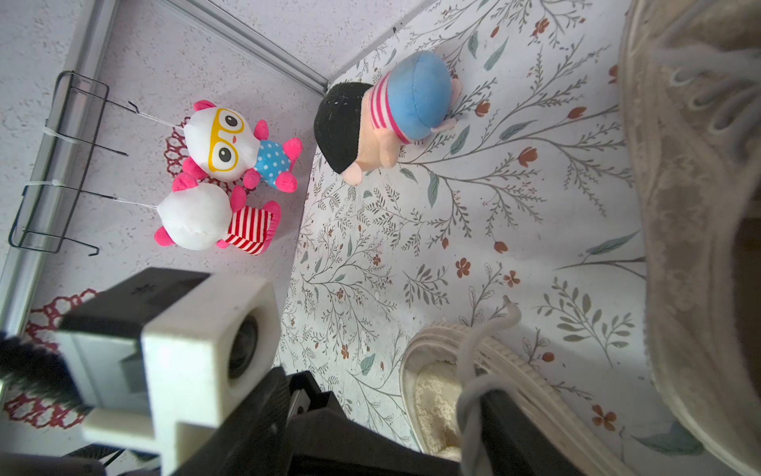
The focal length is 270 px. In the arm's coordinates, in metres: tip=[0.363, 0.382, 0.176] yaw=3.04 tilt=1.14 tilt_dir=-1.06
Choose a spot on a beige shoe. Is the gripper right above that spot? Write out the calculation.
Beige shoe: at (691, 58)
Going straight down, the gripper lands at: (378, 384)
Error right in the picture ≈ 0.106 m
Error up in the picture ≈ 0.131 m
Picture right, in the arm's axes = (cos(yaw), sin(yaw)) = (cos(3.04), sin(3.04)) = (-0.995, 0.101)
Picture up, in the arm's axes = (-sin(yaw), cos(yaw)) = (-0.101, -0.995)
Move = error right * picture right + error up * picture up = 0.106 * (-0.995, 0.101) + 0.131 * (-0.101, -0.995) = (-0.119, -0.120) m
New position = tip + move = (0.363, 0.382) + (-0.119, -0.120) = (0.244, 0.262) m
Length of the move = sqrt((-0.119)^2 + (-0.120)^2) = 0.169 m
Lined up (within 0.02 m)? 0.169 >= 0.02, so no
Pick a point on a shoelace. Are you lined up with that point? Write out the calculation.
Shoelace: at (477, 385)
Going straight down, the gripper lands at: (378, 384)
Error right in the picture ≈ 0.026 m
Error up in the picture ≈ 0.002 m
Picture right, in the arm's axes = (cos(yaw), sin(yaw)) = (cos(3.04), sin(3.04)) = (-0.995, 0.101)
Picture up, in the arm's axes = (-sin(yaw), cos(yaw)) = (-0.101, -0.995)
Move = error right * picture right + error up * picture up = 0.026 * (-0.995, 0.101) + 0.002 * (-0.101, -0.995) = (-0.026, 0.001) m
New position = tip + move = (0.363, 0.382) + (-0.026, 0.001) = (0.337, 0.383) m
Length of the move = sqrt((-0.026)^2 + 0.001^2) = 0.026 m
Lined up (within 0.02 m)? 0.026 >= 0.02, so no
